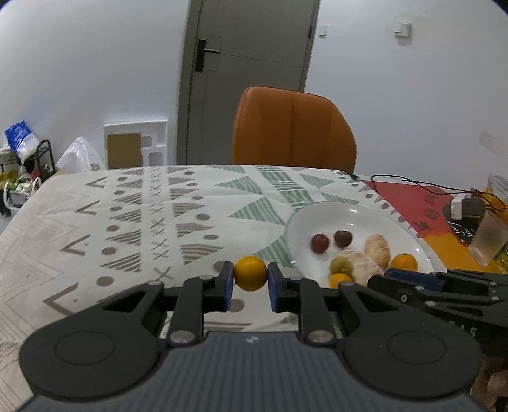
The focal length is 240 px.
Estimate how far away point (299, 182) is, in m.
0.449
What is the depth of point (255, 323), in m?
0.198
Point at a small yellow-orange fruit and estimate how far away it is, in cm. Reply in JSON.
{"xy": [250, 273], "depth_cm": 13.6}
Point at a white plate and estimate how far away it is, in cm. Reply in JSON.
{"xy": [320, 212], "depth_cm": 31.1}
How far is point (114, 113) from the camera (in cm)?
127.4
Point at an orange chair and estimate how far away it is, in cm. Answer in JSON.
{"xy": [292, 129], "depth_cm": 75.0}
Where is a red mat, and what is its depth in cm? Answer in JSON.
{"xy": [413, 203], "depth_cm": 49.3}
